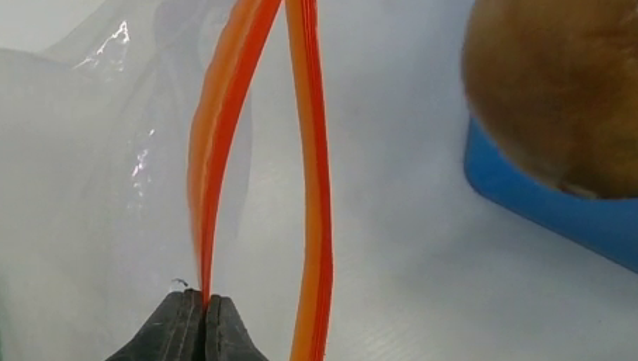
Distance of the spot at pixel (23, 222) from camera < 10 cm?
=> No
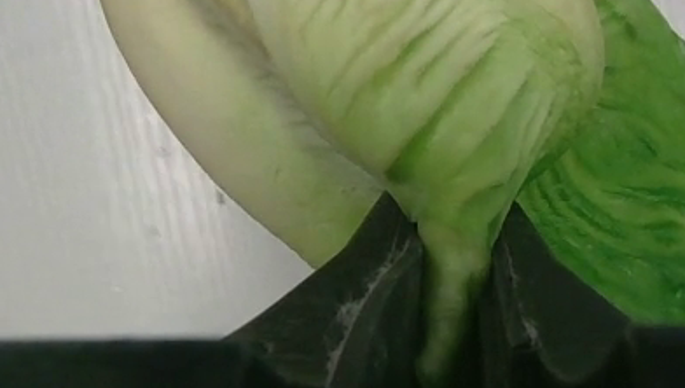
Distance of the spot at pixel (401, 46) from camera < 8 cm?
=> No
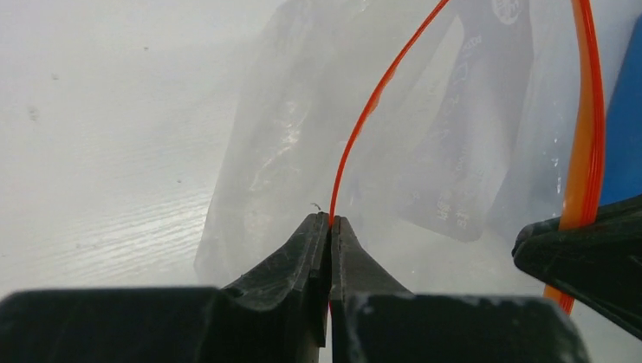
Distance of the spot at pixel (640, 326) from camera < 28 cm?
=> Yes
